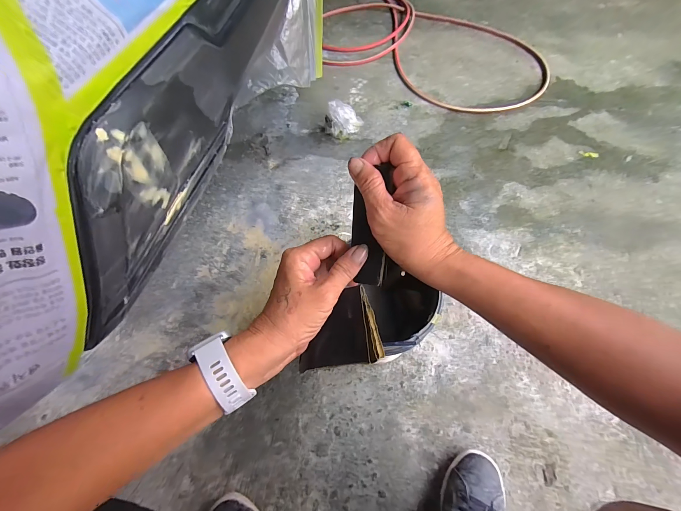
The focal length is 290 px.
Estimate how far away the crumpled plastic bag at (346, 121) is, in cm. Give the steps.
Edge pixels: (339, 100), (339, 139)
Physical span ≈ 13.8 cm
Span in the image = 139 − 100 = 39 px
Distance from the camera = focal length × physical span / span in the image = 290 × 13.8 / 39 = 102.6 cm
